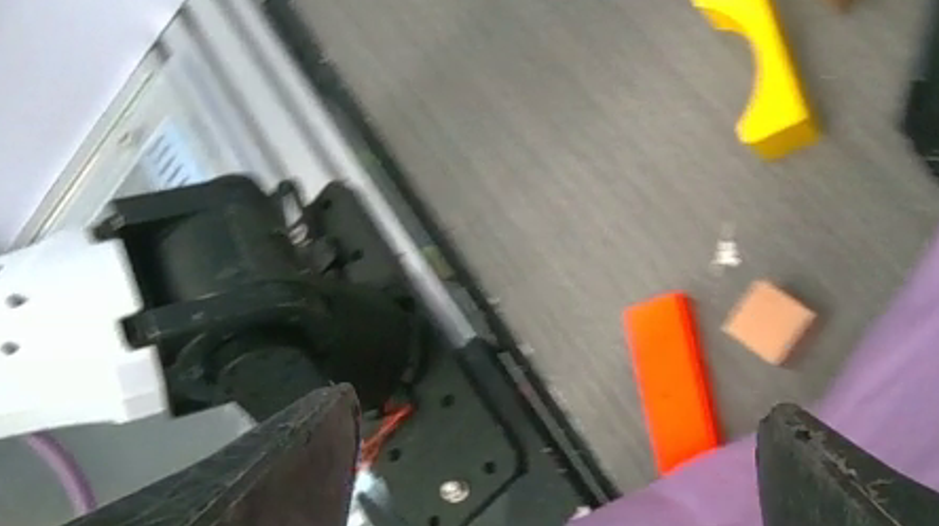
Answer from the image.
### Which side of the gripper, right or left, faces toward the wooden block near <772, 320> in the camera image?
Right.

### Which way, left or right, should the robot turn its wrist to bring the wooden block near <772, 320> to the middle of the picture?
Right.

